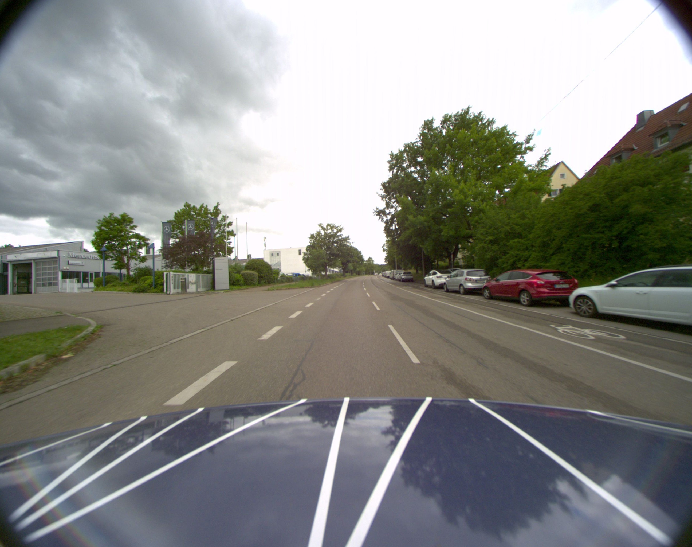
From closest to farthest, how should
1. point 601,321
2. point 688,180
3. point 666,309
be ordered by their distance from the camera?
point 666,309, point 601,321, point 688,180

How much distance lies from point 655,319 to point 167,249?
30.2 metres

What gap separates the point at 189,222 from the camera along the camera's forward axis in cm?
2819

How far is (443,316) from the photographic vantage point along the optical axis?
856cm

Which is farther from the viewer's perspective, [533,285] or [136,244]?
[136,244]

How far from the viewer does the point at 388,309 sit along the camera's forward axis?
1059 cm

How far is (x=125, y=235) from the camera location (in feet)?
77.7

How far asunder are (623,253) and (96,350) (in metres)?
19.0

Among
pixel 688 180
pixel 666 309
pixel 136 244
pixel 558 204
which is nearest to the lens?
pixel 666 309

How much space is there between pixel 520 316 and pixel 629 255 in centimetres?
621

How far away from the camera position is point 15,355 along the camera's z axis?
4.75 m

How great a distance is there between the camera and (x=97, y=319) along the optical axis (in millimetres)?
9519

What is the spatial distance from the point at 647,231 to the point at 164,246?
125 ft

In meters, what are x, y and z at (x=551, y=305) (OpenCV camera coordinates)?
(8.52, 1.23, 10.14)

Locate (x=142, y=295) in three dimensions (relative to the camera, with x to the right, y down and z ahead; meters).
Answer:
(-16.28, 1.53, 19.35)

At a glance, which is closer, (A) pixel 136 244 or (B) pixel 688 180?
(B) pixel 688 180

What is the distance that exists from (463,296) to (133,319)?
15820 millimetres

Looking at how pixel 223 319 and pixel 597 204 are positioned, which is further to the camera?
pixel 597 204

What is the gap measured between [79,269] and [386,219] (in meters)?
43.8

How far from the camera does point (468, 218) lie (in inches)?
897

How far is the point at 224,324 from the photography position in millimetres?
8212

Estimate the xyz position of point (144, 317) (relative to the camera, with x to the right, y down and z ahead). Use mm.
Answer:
(-8352, 1682, 9979)

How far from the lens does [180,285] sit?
21.3 meters
